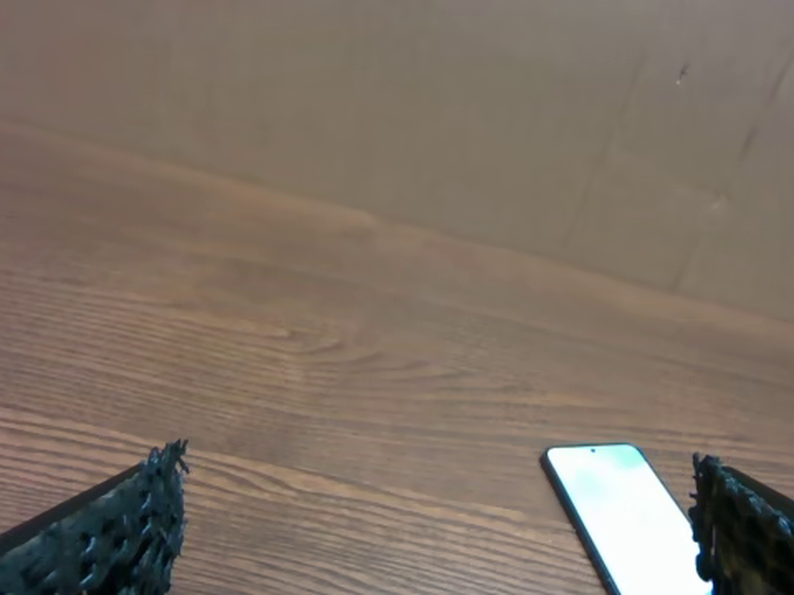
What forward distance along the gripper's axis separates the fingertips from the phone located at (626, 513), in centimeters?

16.0

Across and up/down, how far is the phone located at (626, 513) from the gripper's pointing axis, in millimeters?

108 right / 183 down

